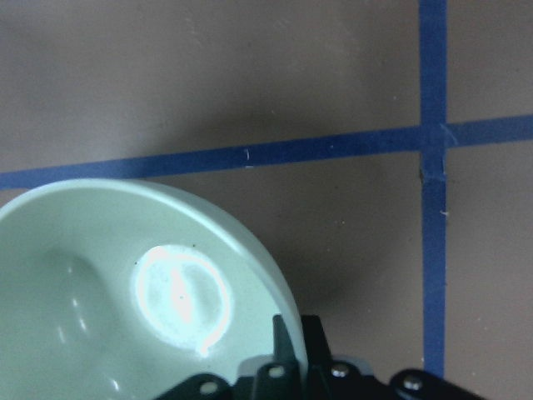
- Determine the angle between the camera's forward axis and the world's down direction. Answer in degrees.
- 21°.
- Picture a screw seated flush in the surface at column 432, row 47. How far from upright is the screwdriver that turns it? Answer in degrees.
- 1°.
